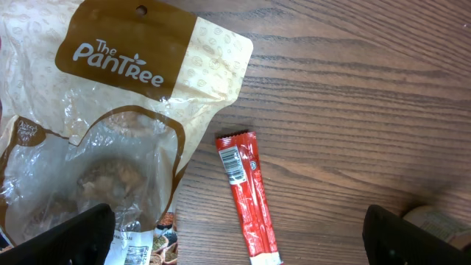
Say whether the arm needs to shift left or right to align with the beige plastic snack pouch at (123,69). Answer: Pretty sure it's left.
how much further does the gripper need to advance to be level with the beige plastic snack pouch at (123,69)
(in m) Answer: 0.079 m from the fingertips.
